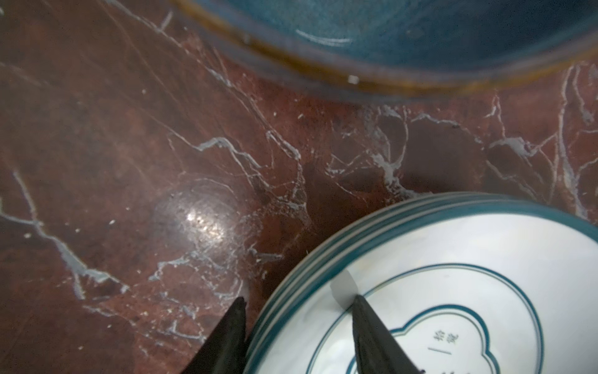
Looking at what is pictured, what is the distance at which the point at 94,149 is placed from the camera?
9.1 centimetres

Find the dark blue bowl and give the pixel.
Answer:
(388, 32)

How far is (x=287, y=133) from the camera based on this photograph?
9.9cm

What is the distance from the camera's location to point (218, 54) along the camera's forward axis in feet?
0.294

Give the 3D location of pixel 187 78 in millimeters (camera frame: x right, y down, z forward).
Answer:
(-48, -43, 90)

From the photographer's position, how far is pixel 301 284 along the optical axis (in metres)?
0.083

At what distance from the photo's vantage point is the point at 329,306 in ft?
0.296

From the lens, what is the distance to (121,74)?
8.7cm

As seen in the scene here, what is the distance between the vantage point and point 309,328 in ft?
0.298

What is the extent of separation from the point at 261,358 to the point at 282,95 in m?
0.101

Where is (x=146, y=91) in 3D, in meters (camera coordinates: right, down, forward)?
(-0.065, -0.038, 0.089)

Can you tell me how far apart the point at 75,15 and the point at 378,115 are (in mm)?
131

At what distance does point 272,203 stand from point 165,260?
0.059 m

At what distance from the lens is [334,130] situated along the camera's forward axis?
101 millimetres

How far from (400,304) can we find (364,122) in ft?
0.276

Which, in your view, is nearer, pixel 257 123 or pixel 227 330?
pixel 227 330

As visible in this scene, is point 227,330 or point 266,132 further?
point 266,132
